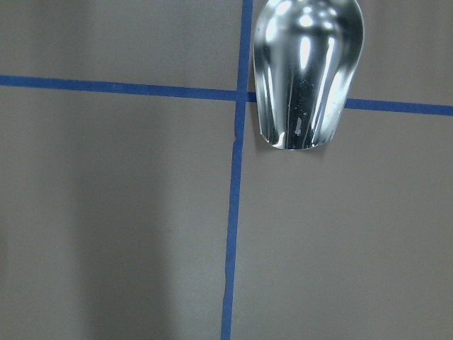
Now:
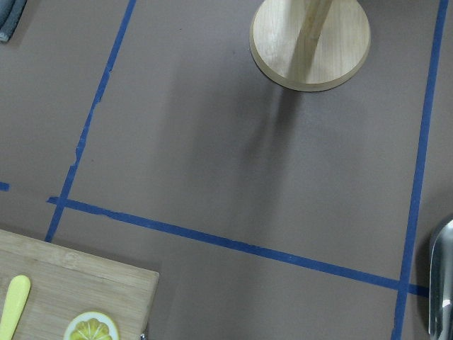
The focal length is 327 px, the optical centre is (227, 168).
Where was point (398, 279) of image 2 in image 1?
[235, 89]
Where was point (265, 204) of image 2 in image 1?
[74, 28]
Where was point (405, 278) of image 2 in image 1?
[242, 87]
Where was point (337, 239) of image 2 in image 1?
[165, 55]
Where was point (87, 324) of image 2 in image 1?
out of view
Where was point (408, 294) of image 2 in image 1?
[246, 103]
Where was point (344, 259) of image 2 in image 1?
[175, 77]
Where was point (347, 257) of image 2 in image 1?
[178, 74]
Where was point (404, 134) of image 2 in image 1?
out of view
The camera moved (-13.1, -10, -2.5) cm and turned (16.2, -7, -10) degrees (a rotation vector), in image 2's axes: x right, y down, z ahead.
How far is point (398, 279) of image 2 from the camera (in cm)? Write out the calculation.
In image 1: (235, 89)
Lens distortion: small
Without the rotation = (235, 89) rotated by (-16.2, 7, 10) degrees = (280, 188)
Disparity in x = 280 - 398 = -118 px
Pixels from centre = 280 - 227 = 53 px
Depth = (focal length · move right - pixels from centre · move ahead) / disparity = (327 · (-13.1) - 53 · (-2.5)) / (-118) = (-4283.7 - (-132.5)) / (-118) = -4151.2 / (-118) = 35.2 cm
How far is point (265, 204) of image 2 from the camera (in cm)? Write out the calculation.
In image 1: (74, 28)
Lens distortion: small
Without the rotation = (74, 28) rotated by (-16.2, 7, 10) degrees = (146, 113)
Disparity in x = 146 - 265 = -119 px
Pixels from centre = 146 - 227 = -81 px
Depth = (focal length · move right - pixels from centre · move ahead) / disparity = (327 · (-13.1) - (-81) · (-2.5)) / (-119) = (-4283.7 - 202.5) / (-119) = -4486.2 / (-119) = 37.7 cm
